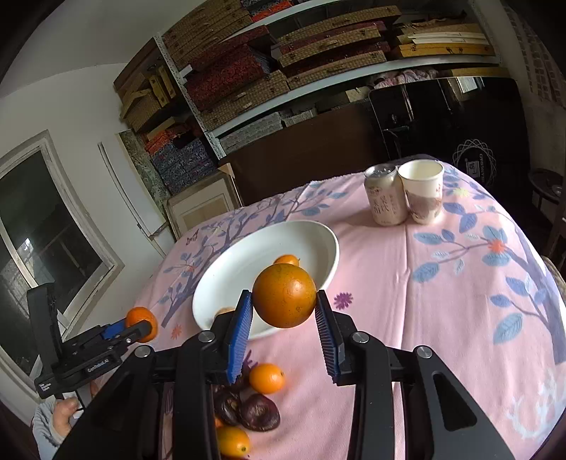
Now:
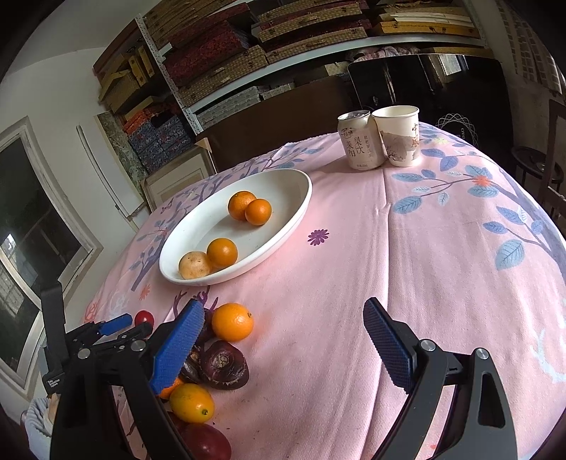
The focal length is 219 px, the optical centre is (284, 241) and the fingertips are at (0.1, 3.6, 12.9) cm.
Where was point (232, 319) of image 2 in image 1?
[267, 377]
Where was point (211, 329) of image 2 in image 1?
[247, 382]
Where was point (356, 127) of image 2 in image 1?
[382, 186]
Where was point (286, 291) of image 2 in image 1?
[313, 352]
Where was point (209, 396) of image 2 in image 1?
[247, 436]
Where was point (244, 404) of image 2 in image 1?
[275, 442]
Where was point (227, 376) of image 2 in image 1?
[264, 423]
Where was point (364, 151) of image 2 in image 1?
[389, 209]
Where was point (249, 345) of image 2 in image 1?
[280, 397]
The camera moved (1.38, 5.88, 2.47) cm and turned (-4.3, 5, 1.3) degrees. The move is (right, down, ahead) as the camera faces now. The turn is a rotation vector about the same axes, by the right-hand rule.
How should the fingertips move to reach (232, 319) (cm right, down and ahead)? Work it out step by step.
Match in image 1: (267, 377)
Lens distortion: too large to triangulate
Depth by eye ≈ 17.2 cm
Right of the camera ≈ -4.4 cm
Down from the camera ≈ 6.6 cm
From the fingertips = (right, down, depth) - fingertips = (-4.4, 6.6, 17.2) - (0.1, 3.6, 12.9) = (-4.5, 3.0, 4.3) cm
Is that point where the fingertips would close? no
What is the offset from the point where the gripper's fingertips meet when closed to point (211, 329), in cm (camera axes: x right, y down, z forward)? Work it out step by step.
Match in image 1: (247, 382)
Lens distortion: too large to triangulate
Depth by eye ≈ 19.2 cm
Right of the camera ≈ -7.2 cm
Down from the camera ≈ 8.7 cm
From the fingertips = (right, down, depth) - fingertips = (-7.2, 8.7, 19.2) - (0.1, 3.6, 12.9) = (-7.3, 5.1, 6.3) cm
Is that point where the fingertips would close? no
